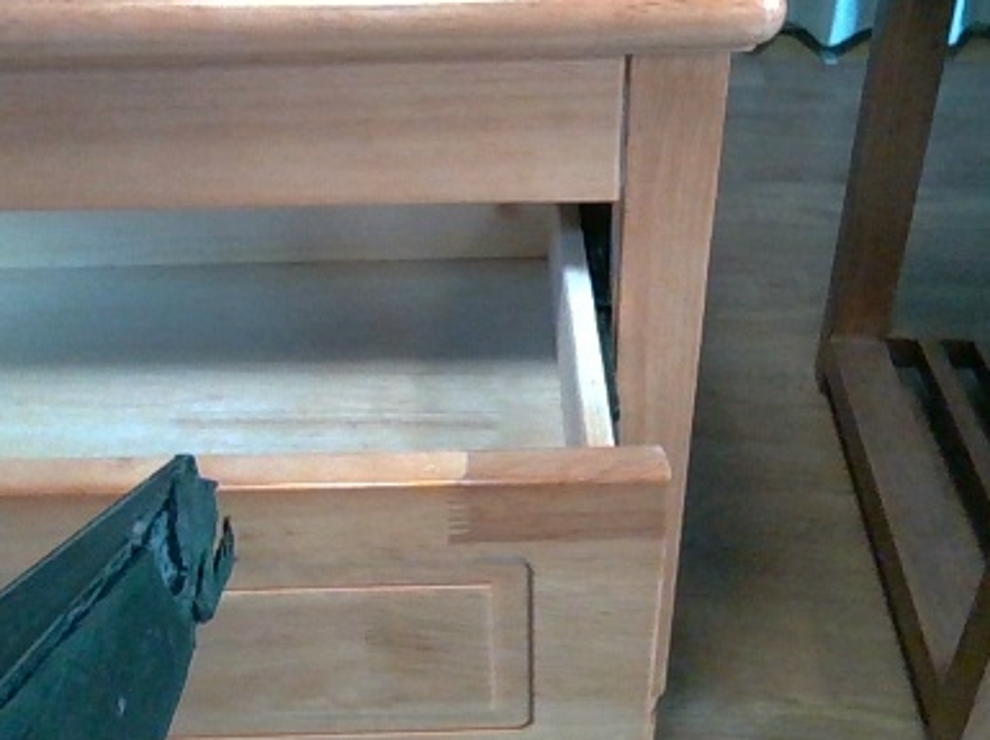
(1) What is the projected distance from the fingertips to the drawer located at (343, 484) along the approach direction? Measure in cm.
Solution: roughly 13.5 cm
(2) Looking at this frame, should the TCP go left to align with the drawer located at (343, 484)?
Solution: yes
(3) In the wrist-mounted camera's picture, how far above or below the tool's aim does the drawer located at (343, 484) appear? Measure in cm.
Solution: down by 12.6 cm
